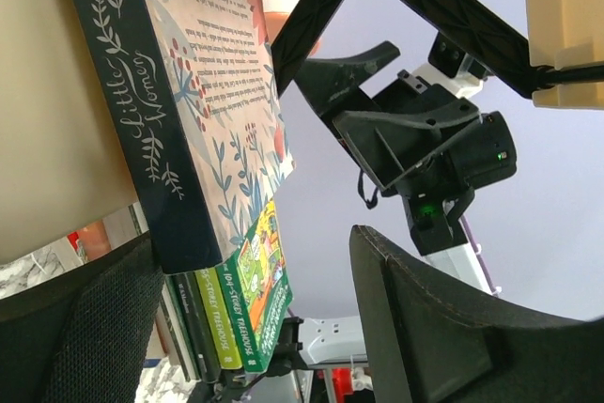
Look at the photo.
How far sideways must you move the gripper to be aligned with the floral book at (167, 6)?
left by 26 mm

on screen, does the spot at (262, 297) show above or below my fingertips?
below

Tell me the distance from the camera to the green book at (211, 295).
around 402 mm

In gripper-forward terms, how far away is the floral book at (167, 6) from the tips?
around 38 mm

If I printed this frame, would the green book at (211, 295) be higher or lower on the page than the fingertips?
lower

